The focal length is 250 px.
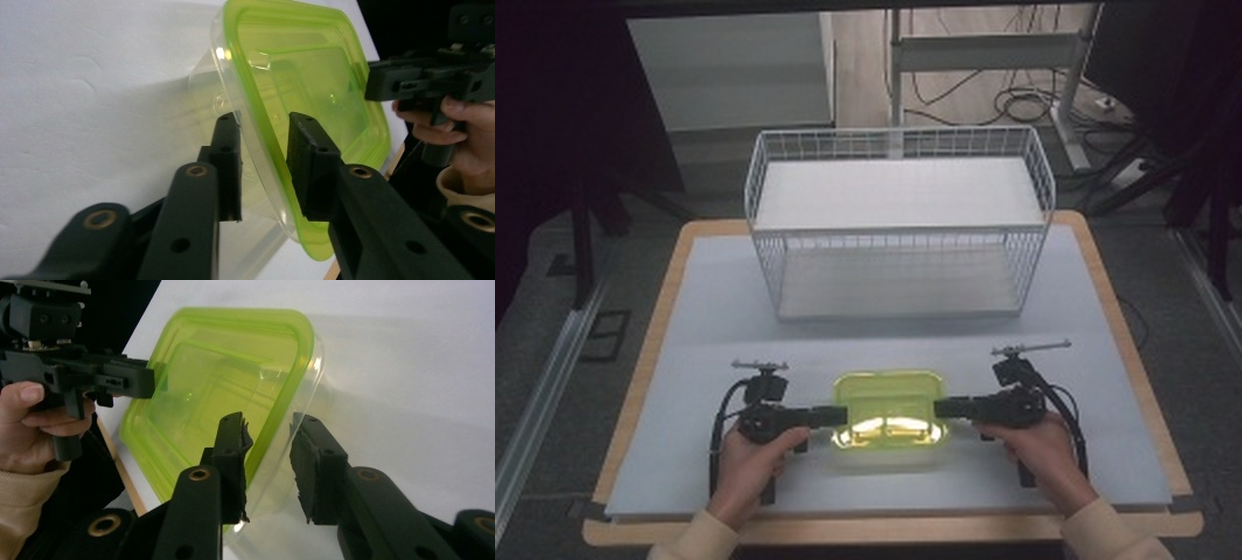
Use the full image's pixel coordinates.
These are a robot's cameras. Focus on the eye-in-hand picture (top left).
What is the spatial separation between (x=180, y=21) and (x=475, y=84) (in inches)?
8.00

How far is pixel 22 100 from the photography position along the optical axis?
0.087 meters

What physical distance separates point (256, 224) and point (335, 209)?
0.081 meters

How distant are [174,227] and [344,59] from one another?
0.181m

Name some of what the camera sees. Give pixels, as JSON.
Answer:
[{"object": "translucent lime-green lid", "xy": [304, 75]}]

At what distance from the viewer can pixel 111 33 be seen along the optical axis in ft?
0.379

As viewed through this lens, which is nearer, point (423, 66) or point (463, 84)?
point (463, 84)

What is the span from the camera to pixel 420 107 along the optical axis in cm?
21.5

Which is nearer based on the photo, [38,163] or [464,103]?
[38,163]

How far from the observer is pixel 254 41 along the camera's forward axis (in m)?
0.123

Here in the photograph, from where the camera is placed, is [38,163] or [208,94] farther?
[208,94]

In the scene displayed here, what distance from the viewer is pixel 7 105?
0.084 m

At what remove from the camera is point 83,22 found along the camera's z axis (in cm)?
10.8

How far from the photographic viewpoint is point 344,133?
178mm

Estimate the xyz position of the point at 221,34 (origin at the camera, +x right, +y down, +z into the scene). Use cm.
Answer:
(-0.9, -3.6, 8.5)

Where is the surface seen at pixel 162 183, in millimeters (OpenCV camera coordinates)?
(-39, 19, 113)

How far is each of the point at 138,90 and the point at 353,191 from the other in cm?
10.1

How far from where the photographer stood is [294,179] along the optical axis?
0.088 metres
